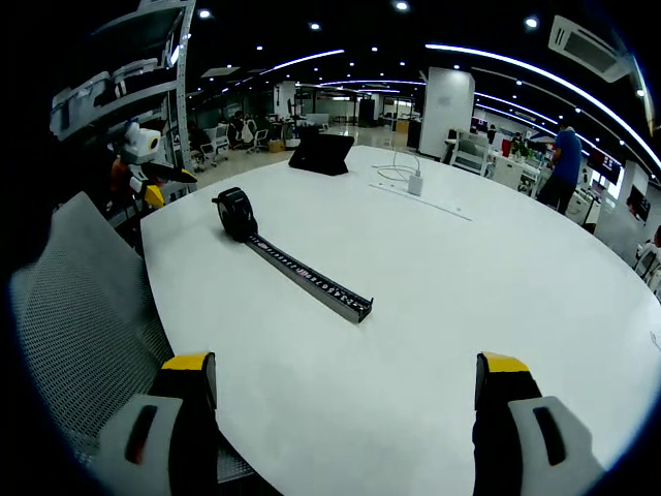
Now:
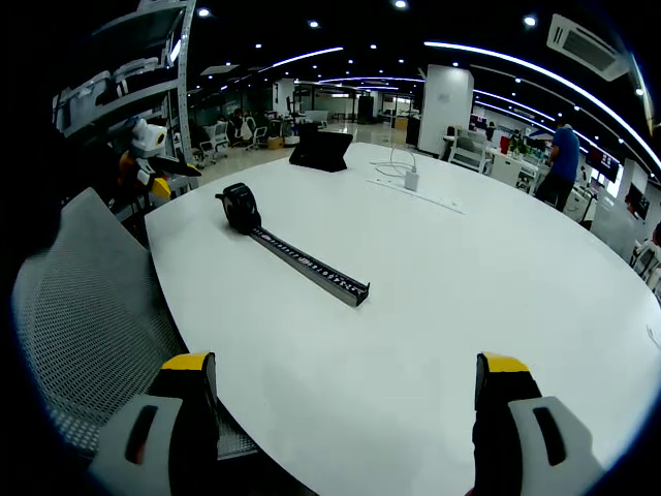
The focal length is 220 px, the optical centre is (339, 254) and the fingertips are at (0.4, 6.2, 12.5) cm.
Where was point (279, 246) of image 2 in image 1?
[276, 255]
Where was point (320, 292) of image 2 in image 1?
[320, 308]
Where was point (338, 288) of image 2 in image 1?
[339, 303]
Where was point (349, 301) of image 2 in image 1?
[350, 317]
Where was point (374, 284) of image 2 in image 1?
[377, 299]
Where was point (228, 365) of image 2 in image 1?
[225, 381]
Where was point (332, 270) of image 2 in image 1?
[332, 283]
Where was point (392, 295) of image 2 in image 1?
[397, 310]
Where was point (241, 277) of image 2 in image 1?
[235, 288]
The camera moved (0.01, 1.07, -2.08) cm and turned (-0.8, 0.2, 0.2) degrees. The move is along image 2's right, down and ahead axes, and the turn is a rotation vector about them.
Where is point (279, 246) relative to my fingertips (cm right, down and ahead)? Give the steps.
Same point in image 1: (276, 255)
Lens distortion: small
With the camera's turn undone = (276, 255) rotated by (0.8, -0.2, -0.2) degrees = (275, 252)
Disparity in y = 252 − 246 = 6 px, too small to triangulate
Depth ≈ 34.2 cm
Right of the camera ≈ -9.6 cm
Down from the camera ≈ -1.2 cm
From the fingertips = (right, down, depth) − fingertips = (-9.6, -1.2, 34.2) − (0.4, 6.2, 12.5) = (-10.0, -7.4, 21.7) cm
Between the fingers? no
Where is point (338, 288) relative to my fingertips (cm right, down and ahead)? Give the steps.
Same point in image 1: (339, 303)
Lens distortion: small
With the camera's turn undone = (339, 303) rotated by (0.8, -0.2, -0.2) degrees = (338, 300)
Disparity in y = 300 − 288 = 12 px
Pixels from centre = 300 − 254 = 46 px
Depth = (focal length × move down − pixels from centre × move ahead) / disparity = (220 × 1.07 − 46 × (-2.08)) / 12 = (235.4 − (-95.68)) / 12 = 331.08 / 12 = 27.6 cm
Right of the camera = (x − centre x) × depth / focal length = (338 − 339) × 27.6 / 220 = -0.1 cm
Down from the camera = (y − centre y) × depth / focal length = (288 − 254) × 27.6 / 220 = 4.3 cm
From the fingertips = (right, down, depth) − fingertips = (-0.1, 4.3, 27.6) − (0.4, 6.2, 12.5) = (-0.5, -1.9, 15.1) cm
Between the fingers? no
